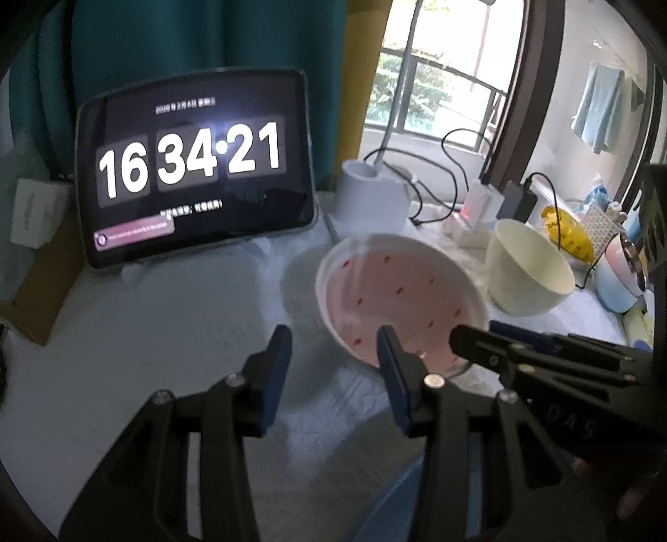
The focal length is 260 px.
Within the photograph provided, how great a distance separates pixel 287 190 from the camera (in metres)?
0.240

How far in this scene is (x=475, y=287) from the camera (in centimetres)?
16.8

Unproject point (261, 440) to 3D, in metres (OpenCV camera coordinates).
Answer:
(-0.043, 0.105, 0.127)

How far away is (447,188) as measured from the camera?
1926mm

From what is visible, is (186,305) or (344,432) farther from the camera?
(186,305)

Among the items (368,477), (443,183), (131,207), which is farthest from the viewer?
(443,183)

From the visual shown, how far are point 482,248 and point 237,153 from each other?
1.049ft

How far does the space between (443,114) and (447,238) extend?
6.300ft

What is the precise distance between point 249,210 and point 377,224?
0.440 feet

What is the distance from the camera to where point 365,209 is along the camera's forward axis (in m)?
0.263

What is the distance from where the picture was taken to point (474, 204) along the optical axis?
0.930 feet

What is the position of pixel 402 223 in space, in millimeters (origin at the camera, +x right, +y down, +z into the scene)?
(82, -52, 283)

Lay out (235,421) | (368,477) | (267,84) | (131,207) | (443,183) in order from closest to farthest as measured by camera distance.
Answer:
(235,421) < (368,477) < (131,207) < (267,84) < (443,183)

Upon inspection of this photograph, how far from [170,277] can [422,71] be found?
78.79 inches

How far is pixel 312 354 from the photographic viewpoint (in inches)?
6.99

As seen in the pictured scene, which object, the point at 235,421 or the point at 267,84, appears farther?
the point at 267,84

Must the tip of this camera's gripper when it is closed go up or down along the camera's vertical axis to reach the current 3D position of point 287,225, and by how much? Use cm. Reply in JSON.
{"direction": "up", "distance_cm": 7.8}

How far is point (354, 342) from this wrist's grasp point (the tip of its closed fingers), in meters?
0.061

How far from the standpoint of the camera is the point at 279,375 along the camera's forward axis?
9.2cm

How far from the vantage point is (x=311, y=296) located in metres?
0.214

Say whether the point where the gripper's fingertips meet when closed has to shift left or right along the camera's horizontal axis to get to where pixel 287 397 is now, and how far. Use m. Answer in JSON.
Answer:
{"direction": "left", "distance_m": 0.028}

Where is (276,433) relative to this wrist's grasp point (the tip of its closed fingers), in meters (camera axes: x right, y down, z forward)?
(-0.034, 0.067, 0.002)

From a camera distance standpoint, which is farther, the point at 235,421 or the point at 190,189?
the point at 190,189

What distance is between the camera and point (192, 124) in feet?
0.601

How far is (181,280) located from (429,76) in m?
2.029

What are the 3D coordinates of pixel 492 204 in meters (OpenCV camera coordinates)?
(0.195, -0.079, 0.259)

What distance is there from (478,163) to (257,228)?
218.0 centimetres
